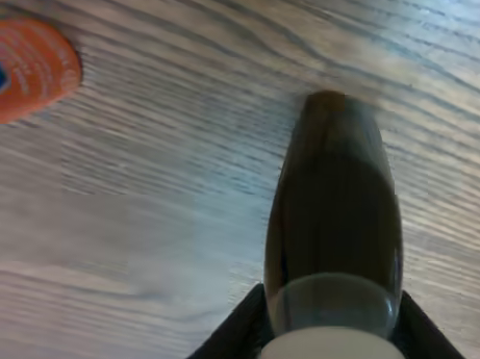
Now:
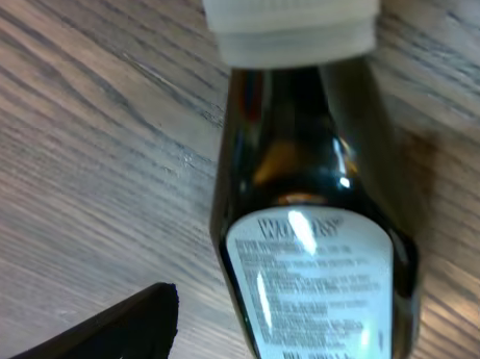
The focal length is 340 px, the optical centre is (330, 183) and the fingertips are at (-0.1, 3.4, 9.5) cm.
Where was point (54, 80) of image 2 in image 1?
[249, 40]
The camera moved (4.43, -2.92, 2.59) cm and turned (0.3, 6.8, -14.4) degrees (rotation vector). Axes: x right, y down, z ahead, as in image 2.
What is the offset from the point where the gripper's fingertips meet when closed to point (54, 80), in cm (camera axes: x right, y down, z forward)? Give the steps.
Match in image 1: (249, 40)
Lens distortion: small
Corrected for the turn = (249, 40) rotated by (-0.3, -6.8, 14.4) degrees = (245, 17)
Shift in x = 245 − 54 = 191 px
Pixels from centre = 245 − 330 = -85 px
Depth = (focal length × move right − pixels from centre × move ahead) ÷ shift = (340 × 4.43 − (-85) × 2.59) ÷ 191 = (1506.2 − (-220.15)) ÷ 191 = 1726.35 ÷ 191 = 9.0 cm
Right of the camera ≈ -7.5 cm
Down from the camera ≈ -2.8 cm
From the fingertips = (right, down, depth) − fingertips = (-7.5, -2.8, 9.0) − (-0.1, 3.4, 9.5) = (-7.4, -6.2, -0.5) cm
Between the fingers? no
